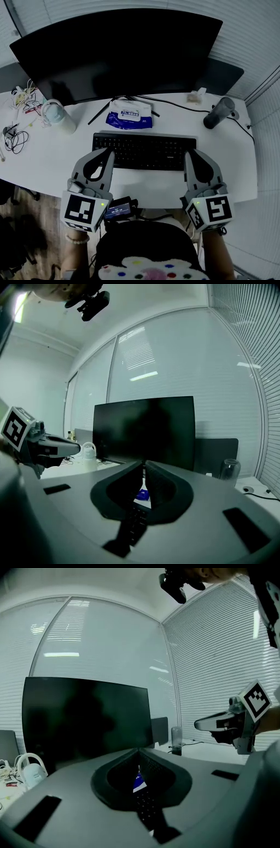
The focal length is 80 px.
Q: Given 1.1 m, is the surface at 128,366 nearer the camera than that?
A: Yes.
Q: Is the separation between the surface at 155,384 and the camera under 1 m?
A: Yes.
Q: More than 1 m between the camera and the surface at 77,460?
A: No.
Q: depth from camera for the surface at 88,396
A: 1.101 m.
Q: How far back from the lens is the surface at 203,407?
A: 0.406 m.
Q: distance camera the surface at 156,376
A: 0.559 m.
